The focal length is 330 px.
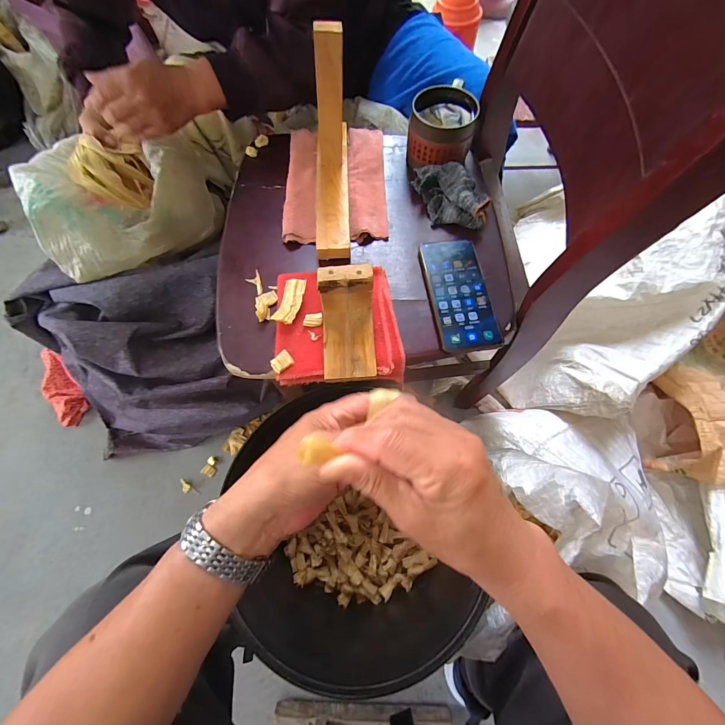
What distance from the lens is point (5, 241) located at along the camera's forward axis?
1125 millimetres

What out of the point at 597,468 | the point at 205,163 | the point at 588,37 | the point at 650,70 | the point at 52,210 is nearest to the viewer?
the point at 650,70

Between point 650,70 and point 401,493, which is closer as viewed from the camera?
point 401,493

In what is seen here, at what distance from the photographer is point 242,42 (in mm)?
456

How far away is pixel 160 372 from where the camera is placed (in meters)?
0.526

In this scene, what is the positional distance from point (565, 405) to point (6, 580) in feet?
3.832

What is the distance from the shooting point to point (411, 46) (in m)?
0.613

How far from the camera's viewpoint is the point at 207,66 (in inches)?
18.15

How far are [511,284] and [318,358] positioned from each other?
0.279m

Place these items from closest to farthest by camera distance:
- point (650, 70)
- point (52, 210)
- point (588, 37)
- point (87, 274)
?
point (650, 70)
point (588, 37)
point (52, 210)
point (87, 274)

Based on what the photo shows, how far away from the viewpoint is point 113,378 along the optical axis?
53.3cm

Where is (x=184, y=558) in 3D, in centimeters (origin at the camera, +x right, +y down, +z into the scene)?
(-11.8, 13.0, 21.9)

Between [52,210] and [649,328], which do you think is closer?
[52,210]

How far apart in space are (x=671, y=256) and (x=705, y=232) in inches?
2.41

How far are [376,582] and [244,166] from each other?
2.381ft

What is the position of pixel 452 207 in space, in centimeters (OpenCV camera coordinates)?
(12.9, -22.2, 47.3)

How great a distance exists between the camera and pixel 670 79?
252mm

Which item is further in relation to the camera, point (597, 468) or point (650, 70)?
point (597, 468)

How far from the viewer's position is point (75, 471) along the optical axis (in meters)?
0.773

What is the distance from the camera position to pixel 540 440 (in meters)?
0.603

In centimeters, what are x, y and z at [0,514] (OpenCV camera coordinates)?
(-79.8, 33.4, 72.6)

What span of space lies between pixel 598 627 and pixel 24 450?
3.720 ft
